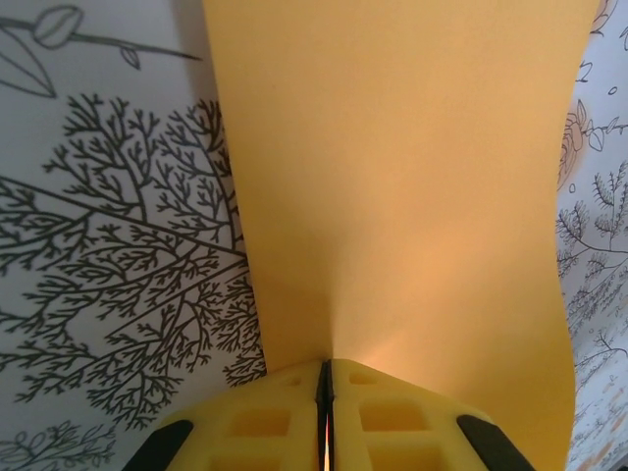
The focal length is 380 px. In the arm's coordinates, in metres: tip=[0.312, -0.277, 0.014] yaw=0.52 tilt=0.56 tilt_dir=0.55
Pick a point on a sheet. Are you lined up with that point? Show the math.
Sheet: pixel (412, 177)
Where the gripper would land: (323, 375)
Gap right in the picture ~ 0.021 m
Gap up in the picture ~ 0.047 m
Picture right, in the arm's axes = (cos(yaw), sin(yaw)) = (cos(0.52), sin(0.52)) = (0.868, 0.497)
Picture up, in the arm's axes = (-sin(yaw), cos(yaw)) = (-0.497, 0.868)
Move = gap right * picture right + gap up * picture up = 0.021 * (0.868, 0.497) + 0.047 * (-0.497, 0.868) = (-0.005, 0.051) m
New position = tip + move = (0.312, -0.277) + (-0.005, 0.051) = (0.307, -0.226) m
Distance to move = sqrt((-0.005)**2 + 0.051**2) = 0.051 m
Lined up (within 0.02 m)? 0.051 >= 0.02, so no
